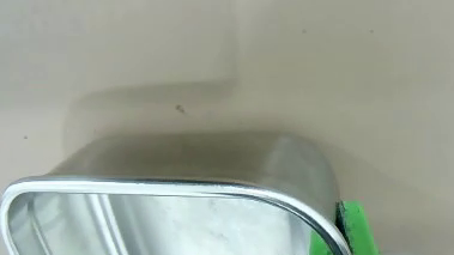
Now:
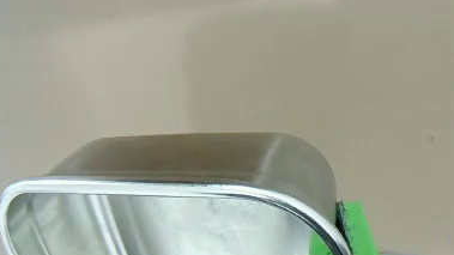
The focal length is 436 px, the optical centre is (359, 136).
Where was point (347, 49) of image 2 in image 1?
[409, 215]
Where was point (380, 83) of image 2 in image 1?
out of view
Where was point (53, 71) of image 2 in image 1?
out of view
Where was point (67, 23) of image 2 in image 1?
out of view
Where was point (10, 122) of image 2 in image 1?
out of view
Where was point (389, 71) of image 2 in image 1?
out of view
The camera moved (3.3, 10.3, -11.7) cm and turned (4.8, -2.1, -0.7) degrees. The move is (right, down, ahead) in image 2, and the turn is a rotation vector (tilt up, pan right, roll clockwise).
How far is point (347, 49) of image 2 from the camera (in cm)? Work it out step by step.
In image 1: (409, 215)
Lens distortion: small
With the camera's turn undone = (409, 215) rotated by (-4.8, 2.1, 0.7) degrees = (425, 255)
Disparity in y = 255 - 49 = 206 px
Pixels from centre = 255 - 136 = 119 px
Depth = (focal length * move down - pixels from centre * move ahead) / disparity = (436 * 10.3 - 119 * (-11.7)) / 206 = (4490.8 - (-1392.3)) / 206 = 5883.1 / 206 = 28.6 cm
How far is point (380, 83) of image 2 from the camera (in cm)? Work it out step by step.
In image 1: out of view, so can't triangulate
Depth by eye ~ 29.0 cm
